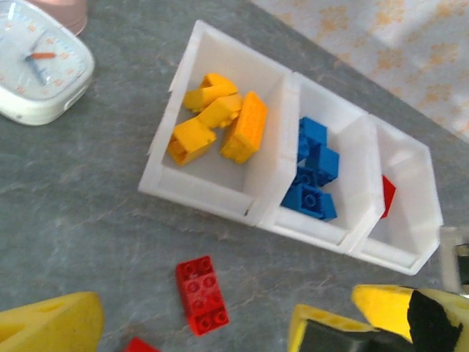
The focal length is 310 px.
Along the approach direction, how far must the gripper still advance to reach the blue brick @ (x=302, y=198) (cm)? 24.2 cm or so.
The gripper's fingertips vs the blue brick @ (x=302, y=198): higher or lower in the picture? In the picture, the gripper's fingertips appear lower than the blue brick @ (x=302, y=198).
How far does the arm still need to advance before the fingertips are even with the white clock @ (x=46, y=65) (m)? The white clock @ (x=46, y=65) is 0.221 m ahead.
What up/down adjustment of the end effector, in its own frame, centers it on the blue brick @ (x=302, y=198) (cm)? The gripper should go 8.7 cm down.
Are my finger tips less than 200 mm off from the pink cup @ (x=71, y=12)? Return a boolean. False
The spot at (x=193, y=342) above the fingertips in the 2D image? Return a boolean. False.
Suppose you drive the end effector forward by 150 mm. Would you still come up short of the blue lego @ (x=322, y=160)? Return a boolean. True
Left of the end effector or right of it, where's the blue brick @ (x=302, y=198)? right
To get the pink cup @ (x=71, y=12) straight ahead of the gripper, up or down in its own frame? It's up.
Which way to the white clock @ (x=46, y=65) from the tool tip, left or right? Hmm, left.
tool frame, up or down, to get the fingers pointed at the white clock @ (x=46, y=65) Shift up.
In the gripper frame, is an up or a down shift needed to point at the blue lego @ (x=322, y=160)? Shift down.
